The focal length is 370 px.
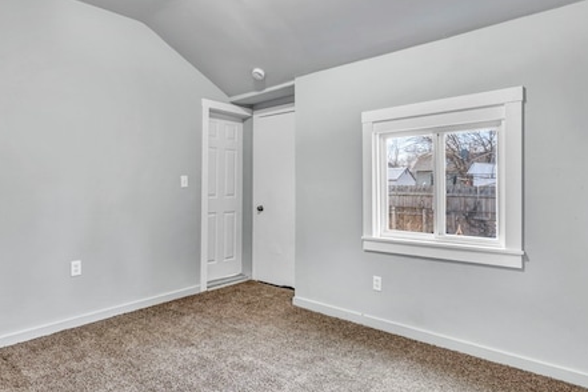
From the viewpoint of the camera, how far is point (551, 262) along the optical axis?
2.29m

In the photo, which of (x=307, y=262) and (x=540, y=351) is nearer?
(x=540, y=351)

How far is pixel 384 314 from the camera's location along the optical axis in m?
2.96

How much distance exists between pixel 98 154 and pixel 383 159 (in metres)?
2.32

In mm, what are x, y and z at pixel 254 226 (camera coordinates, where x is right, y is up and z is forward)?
(-478, -342, 4323)

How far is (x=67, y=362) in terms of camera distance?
2284 mm

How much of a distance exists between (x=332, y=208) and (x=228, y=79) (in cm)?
171

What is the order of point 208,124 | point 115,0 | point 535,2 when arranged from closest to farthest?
point 535,2
point 115,0
point 208,124

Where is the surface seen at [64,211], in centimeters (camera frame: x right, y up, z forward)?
(-178, -12, 276)

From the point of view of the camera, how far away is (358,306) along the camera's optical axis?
10.2 feet

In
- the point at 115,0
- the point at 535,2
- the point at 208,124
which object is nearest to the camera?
the point at 535,2

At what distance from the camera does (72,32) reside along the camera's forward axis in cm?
276

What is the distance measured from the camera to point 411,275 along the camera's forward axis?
2826 millimetres

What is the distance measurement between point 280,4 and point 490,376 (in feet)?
8.99

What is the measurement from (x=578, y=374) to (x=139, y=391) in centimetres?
241

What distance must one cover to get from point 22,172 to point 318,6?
2404 millimetres

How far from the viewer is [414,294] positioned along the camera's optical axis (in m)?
2.81

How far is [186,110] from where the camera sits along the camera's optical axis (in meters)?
3.64

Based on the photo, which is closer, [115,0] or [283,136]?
[115,0]

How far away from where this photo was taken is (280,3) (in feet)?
8.67

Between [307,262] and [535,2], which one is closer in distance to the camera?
[535,2]

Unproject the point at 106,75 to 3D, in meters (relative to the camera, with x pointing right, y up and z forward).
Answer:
(-1.58, 1.01, 2.99)

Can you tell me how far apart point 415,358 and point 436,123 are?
1.57 metres
